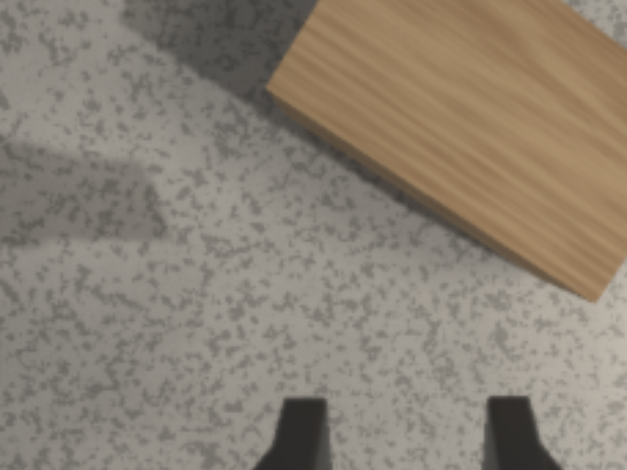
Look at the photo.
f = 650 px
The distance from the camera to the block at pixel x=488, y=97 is 11.4 centimeters.
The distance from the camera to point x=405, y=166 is 11.6 centimeters.
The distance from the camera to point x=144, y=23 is 15.5 centimeters.
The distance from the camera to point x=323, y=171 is 15.5 centimeters.
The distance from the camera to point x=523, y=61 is 11.3 centimeters.
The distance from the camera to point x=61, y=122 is 15.7 centimeters.
